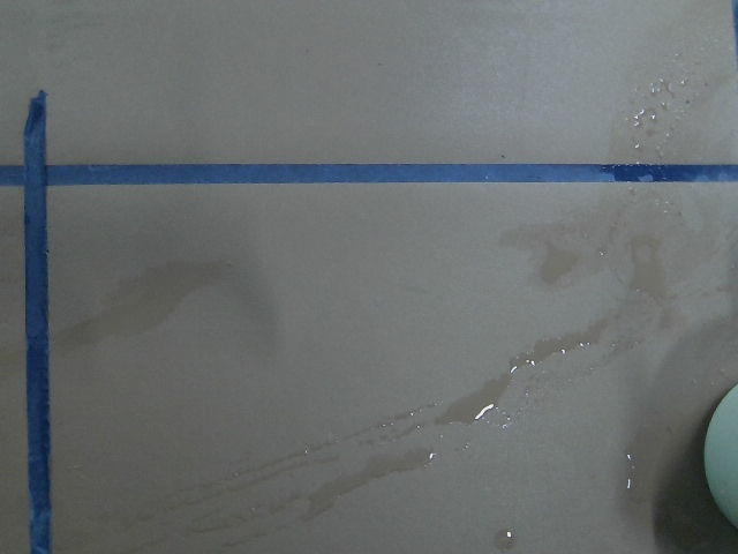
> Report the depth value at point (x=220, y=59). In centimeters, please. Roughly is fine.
27
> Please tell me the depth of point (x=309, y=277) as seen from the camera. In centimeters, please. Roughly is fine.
28
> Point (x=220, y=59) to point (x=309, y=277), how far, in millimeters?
120
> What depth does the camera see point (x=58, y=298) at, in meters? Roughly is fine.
0.26
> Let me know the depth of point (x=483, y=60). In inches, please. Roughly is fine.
12
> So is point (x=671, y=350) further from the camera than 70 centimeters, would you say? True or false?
false
